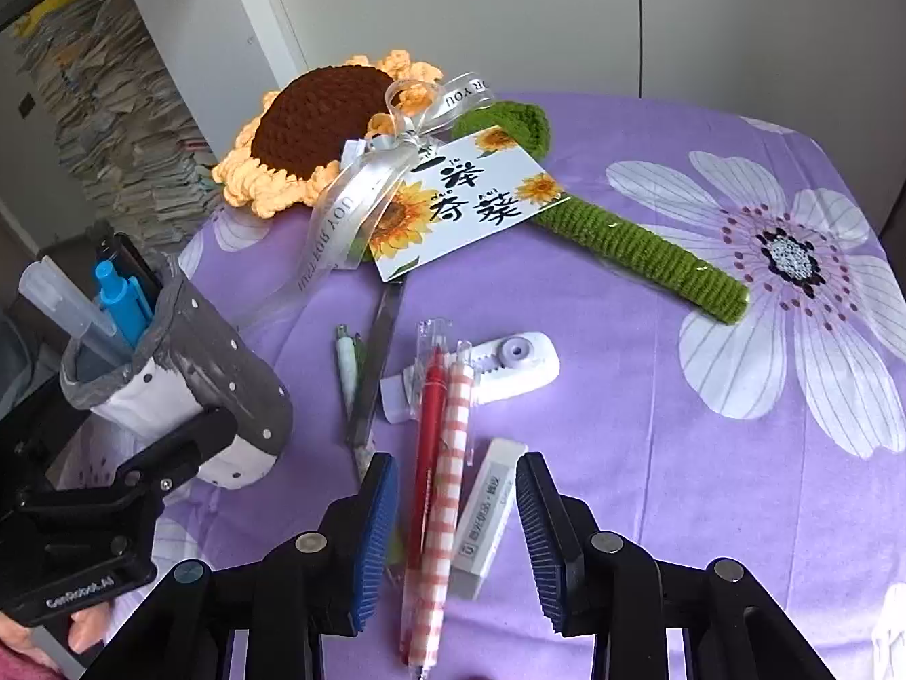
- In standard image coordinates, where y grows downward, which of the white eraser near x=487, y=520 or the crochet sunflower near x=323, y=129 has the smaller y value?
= the crochet sunflower
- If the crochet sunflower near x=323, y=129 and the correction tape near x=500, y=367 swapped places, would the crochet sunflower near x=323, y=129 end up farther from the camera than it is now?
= no
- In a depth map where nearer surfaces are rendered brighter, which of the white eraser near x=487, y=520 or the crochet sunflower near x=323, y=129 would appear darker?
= the crochet sunflower
